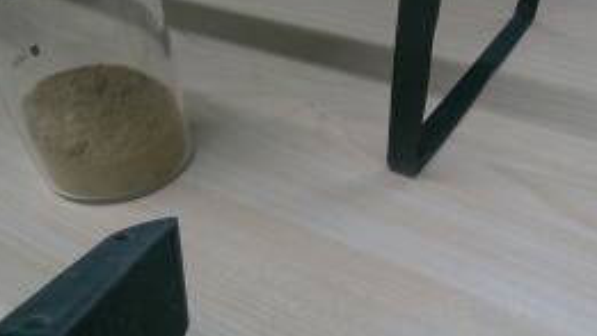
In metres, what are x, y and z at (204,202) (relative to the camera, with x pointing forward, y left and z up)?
(0.111, 0.020, -0.008)

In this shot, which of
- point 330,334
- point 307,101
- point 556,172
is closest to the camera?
point 330,334

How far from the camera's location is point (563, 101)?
0.140 metres

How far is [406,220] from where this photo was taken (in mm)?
103

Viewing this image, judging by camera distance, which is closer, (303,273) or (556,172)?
(303,273)

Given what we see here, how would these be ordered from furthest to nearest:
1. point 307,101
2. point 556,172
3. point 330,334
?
point 307,101 > point 556,172 > point 330,334

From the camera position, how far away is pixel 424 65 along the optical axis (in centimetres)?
9.6

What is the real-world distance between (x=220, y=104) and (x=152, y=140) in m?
0.039

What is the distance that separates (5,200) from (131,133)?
0.034 metres

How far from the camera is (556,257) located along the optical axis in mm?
92

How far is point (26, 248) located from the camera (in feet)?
0.336

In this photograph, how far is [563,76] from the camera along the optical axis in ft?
0.501

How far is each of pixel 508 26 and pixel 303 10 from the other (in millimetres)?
79

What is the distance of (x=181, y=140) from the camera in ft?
0.389

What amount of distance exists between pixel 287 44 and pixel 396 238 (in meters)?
0.100

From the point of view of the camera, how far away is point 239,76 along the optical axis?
0.159 m

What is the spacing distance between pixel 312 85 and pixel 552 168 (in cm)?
7.2

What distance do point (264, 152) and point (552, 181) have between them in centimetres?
7.0

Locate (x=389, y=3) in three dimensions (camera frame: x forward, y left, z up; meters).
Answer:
(0.209, -0.038, 0.068)

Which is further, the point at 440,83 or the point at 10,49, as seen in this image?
the point at 440,83

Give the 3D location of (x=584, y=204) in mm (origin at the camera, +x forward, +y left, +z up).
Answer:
(104, -64, -8)

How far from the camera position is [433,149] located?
12.0 cm

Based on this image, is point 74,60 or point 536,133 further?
point 536,133
